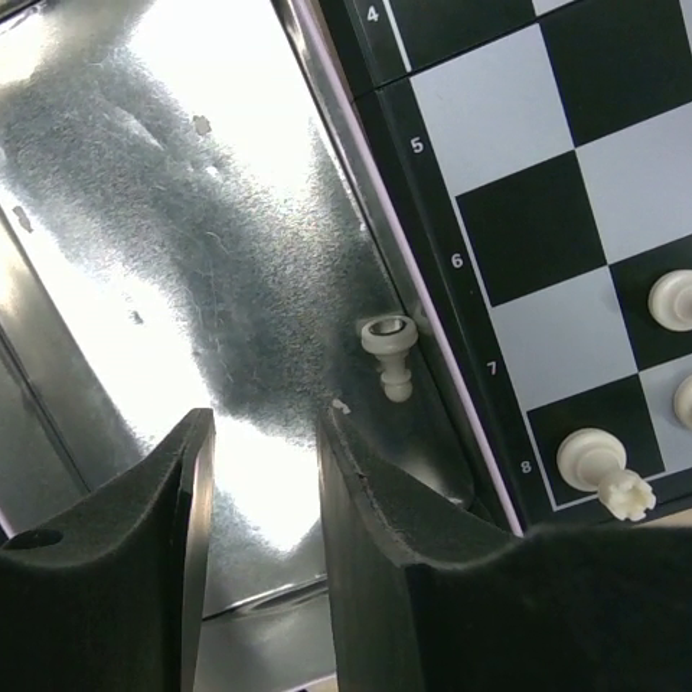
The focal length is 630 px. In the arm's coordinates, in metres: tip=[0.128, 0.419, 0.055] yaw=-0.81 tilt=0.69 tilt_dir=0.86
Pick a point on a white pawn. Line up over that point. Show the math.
White pawn: pixel (689, 306)
Going straight down, the gripper lands at: (276, 378)
Gap right in the image ≈ 0.106 m
Gap up in the image ≈ 0.025 m
Image right, in the arm's axes = (cos(yaw), sin(yaw)) = (cos(-0.81), sin(-0.81)) = (0.689, -0.724)
Image up, in the arm's axes = (-sin(yaw), cos(yaw)) = (0.724, 0.689)
Move = gap right × image right + gap up × image up = 0.106 × (0.689, -0.724) + 0.025 × (0.724, 0.689) = (0.091, -0.060) m
Goal = tip + move = (0.128, 0.419) + (0.091, -0.060) = (0.219, 0.359) m
Distance to move = √(0.091² + (-0.060)²) = 0.109 m
Already lined up (within 0.02 m)? 0.109 ≥ 0.02, so no
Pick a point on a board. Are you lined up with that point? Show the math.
Board: pixel (609, 143)
Going straight down, the gripper lands at: (276, 378)
Gap right in the image ≈ 0.085 m
Gap up in the image ≈ 0.065 m
Image right, in the arm's axes = (cos(yaw), sin(yaw)) = (cos(-0.81), sin(-0.81)) = (0.689, -0.724)
Image up, in the arm's axes = (-sin(yaw), cos(yaw)) = (0.724, 0.689)
Move = gap right × image right + gap up × image up = 0.085 × (0.689, -0.724) + 0.065 × (0.724, 0.689) = (0.106, -0.017) m
Goal = tip + move = (0.128, 0.419) + (0.106, -0.017) = (0.234, 0.402) m
Distance to move = √(0.106² + (-0.017)²) = 0.107 m
Lined up (within 0.02 m)? 0.107 ≥ 0.02, so no
